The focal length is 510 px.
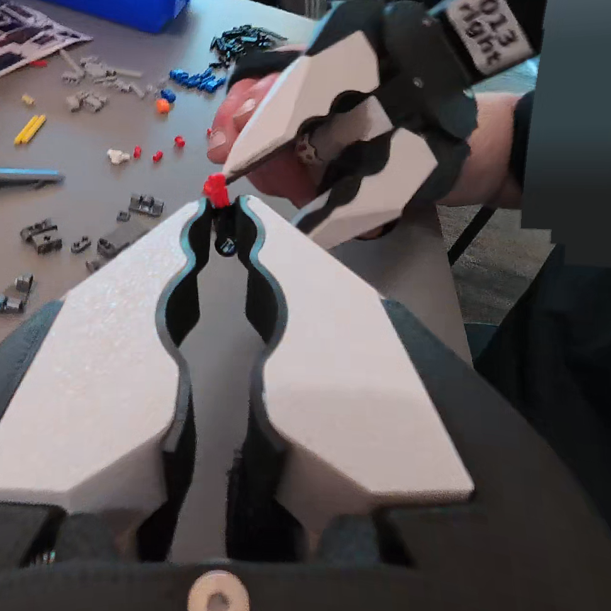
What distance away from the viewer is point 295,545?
251 mm

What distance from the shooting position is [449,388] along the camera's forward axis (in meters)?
0.084

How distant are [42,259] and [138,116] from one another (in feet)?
0.647

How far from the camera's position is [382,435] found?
7.5 cm

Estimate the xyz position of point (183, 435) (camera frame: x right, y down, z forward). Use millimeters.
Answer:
(-18, 18, 72)

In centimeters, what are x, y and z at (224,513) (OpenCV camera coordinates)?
(-4.1, 9.6, 24.7)

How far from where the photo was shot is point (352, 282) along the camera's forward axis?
102 millimetres

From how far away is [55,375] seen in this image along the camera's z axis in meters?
0.075

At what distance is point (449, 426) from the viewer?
0.078 metres

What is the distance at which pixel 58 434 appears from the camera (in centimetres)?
6.7

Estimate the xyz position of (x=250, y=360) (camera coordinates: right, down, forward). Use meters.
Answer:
(-0.036, 0.031, 0.306)

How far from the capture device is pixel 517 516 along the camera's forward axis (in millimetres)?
68

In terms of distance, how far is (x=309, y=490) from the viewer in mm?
72

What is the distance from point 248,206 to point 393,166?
111 mm
